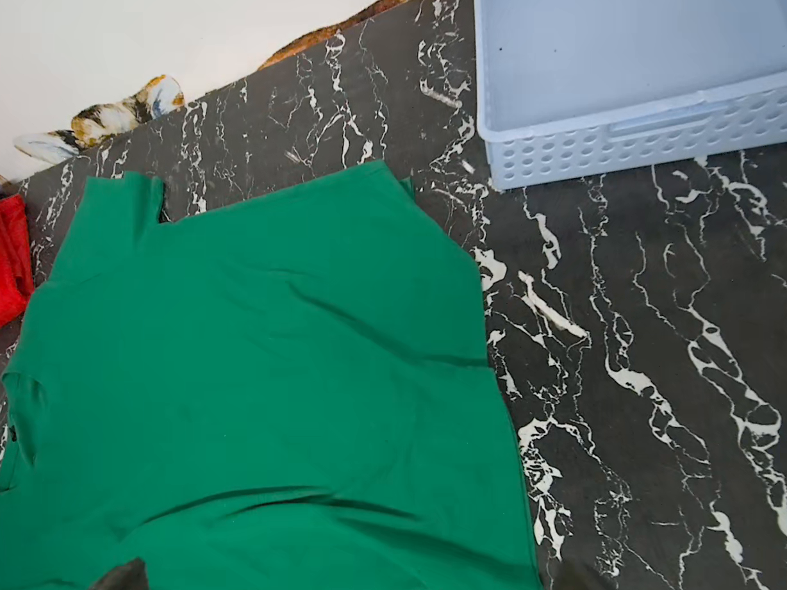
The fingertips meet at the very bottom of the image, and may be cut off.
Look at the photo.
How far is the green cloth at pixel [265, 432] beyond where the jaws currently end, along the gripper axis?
27.6 centimeters

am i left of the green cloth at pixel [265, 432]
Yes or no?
no

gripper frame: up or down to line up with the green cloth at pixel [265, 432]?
down

